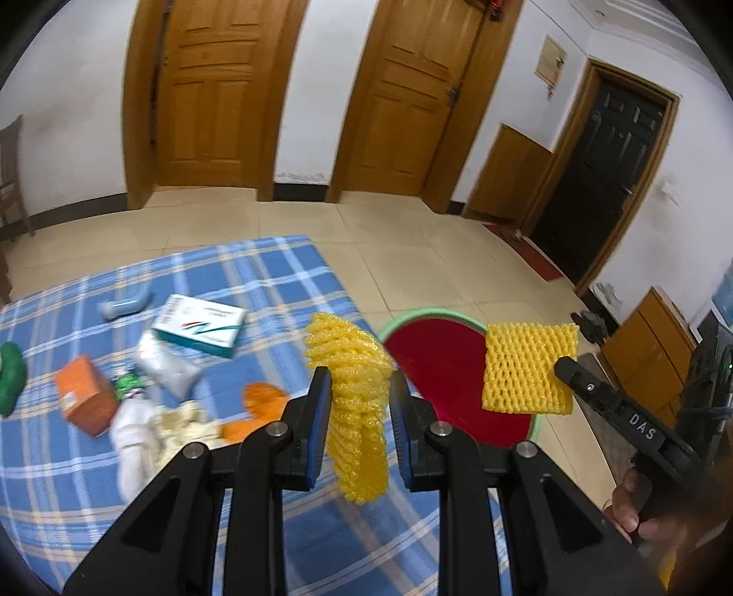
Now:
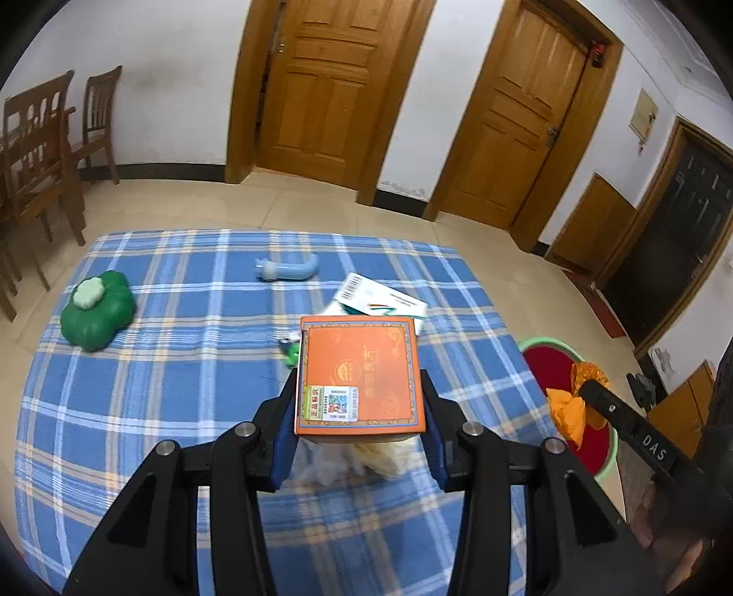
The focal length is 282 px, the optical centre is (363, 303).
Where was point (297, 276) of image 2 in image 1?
[131, 309]
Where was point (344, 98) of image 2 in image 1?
[231, 98]
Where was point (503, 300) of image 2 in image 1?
[420, 267]
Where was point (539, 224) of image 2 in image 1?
[450, 184]
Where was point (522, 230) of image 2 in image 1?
[432, 193]
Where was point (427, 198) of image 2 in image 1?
[327, 181]
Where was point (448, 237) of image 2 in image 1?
[355, 215]
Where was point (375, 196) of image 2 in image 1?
[274, 190]
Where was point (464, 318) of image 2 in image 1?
[300, 313]
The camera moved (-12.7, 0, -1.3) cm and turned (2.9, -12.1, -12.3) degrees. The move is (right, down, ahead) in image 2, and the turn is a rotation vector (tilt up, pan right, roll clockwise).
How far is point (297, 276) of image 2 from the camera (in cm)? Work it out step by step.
In image 1: (131, 309)
Lens distortion: too large to triangulate
Estimated depth ≈ 29.3 cm
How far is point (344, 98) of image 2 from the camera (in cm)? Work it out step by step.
In image 1: (231, 98)
Lens distortion: too large to triangulate
Estimated depth ≈ 142.7 cm
